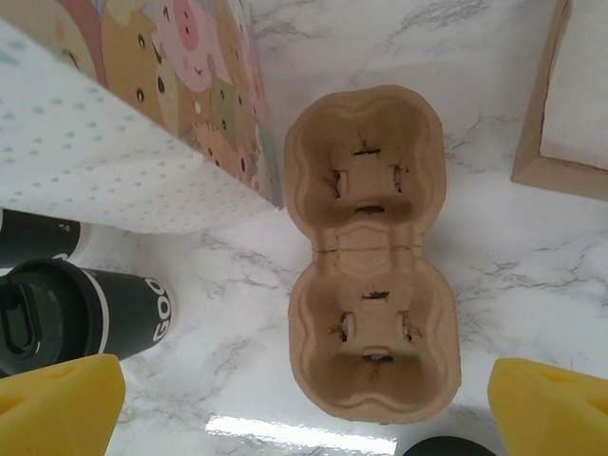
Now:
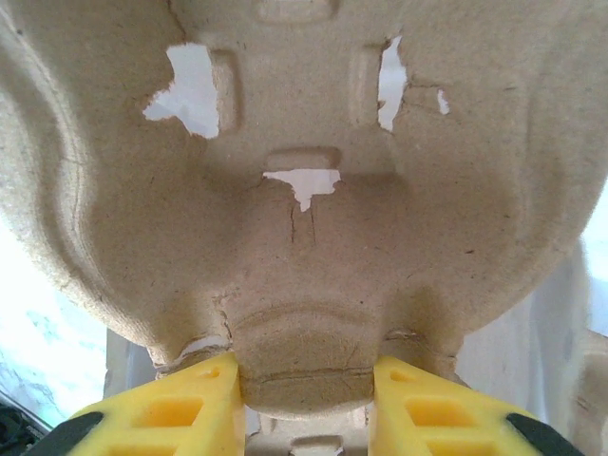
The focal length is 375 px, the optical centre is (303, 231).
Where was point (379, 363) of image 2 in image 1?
moved
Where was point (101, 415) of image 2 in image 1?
on the gripper
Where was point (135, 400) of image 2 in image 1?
on the gripper
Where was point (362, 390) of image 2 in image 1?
moved
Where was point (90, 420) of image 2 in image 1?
on the gripper
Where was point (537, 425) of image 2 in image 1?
on the gripper
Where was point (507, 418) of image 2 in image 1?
on the gripper
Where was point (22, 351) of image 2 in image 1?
out of view
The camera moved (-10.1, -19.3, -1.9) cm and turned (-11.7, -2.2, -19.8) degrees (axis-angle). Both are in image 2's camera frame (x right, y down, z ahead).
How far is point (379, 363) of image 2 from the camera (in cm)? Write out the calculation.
Same point in image 1: it moved, so can't triangulate
Depth by eye ≈ 8.4 cm
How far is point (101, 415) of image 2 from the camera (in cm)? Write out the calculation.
Same point in image 1: it moves with the camera, so can't triangulate
Depth by eye ≈ 6.3 cm
